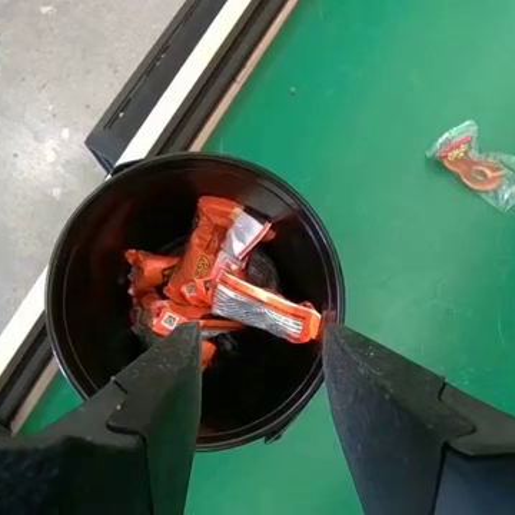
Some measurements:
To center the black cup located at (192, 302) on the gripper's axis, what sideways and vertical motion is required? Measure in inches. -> Left: 1.2 in / down: 2.6 in.
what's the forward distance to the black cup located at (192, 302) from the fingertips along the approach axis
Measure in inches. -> ~6.5 in.
